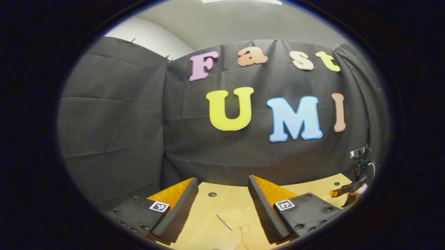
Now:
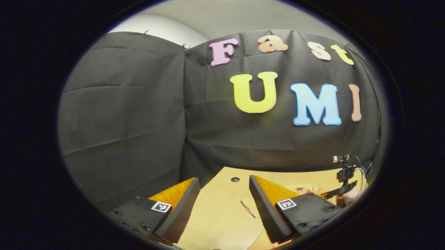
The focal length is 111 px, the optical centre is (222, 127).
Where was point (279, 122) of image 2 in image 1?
[255, 138]
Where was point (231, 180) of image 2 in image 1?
[209, 194]
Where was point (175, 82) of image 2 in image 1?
[154, 96]
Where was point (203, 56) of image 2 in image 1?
[183, 70]
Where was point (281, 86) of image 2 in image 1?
[258, 101]
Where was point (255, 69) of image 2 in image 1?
[231, 85]
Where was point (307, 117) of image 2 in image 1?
[284, 133]
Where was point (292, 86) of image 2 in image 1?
[268, 102]
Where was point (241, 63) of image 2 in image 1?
[218, 78]
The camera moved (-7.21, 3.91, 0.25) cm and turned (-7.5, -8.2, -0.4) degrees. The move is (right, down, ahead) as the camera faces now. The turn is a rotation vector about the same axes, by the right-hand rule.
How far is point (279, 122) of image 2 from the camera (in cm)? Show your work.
In image 1: (255, 138)
Lens distortion: too large to triangulate
Estimated depth ≈ 72.2 cm
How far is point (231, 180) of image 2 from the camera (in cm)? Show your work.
In image 1: (209, 194)
Lens distortion: too large to triangulate
Estimated depth ≈ 68.7 cm
